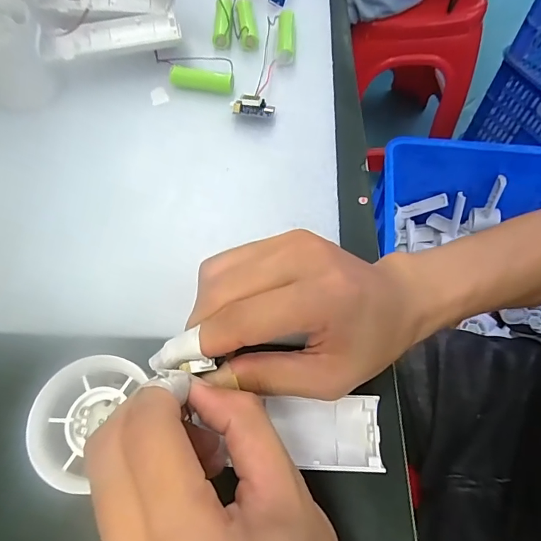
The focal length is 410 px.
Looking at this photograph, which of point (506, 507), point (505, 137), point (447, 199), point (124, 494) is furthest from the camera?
point (505, 137)

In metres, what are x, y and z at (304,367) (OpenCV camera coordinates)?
(0.015, 0.043, 0.184)

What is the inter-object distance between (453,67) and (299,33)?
2.332 feet

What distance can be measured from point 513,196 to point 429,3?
1.460 ft

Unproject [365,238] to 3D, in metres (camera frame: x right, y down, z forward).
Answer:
(0.062, -0.021, 0.273)

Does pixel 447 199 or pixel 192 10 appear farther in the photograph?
pixel 447 199

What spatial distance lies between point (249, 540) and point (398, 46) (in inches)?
37.66

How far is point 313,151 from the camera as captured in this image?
0.988 feet

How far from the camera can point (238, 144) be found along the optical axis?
0.30 meters

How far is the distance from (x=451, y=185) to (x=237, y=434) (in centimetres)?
94.7

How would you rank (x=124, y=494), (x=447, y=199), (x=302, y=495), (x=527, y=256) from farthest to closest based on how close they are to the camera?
(x=447, y=199) > (x=527, y=256) > (x=302, y=495) > (x=124, y=494)

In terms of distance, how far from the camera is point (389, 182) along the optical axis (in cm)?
82.6

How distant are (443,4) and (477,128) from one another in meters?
0.46

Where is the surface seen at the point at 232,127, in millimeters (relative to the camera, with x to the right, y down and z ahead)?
(-29, -107, 309)

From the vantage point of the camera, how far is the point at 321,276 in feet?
0.54

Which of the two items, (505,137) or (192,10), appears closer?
(192,10)

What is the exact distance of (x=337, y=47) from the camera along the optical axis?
1.162 ft

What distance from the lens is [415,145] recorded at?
0.85m

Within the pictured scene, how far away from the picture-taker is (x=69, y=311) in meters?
0.26

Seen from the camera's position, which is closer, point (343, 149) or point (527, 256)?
point (527, 256)

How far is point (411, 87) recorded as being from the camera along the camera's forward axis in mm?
1391

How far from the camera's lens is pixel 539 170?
877mm

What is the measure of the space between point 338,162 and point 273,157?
4.6cm
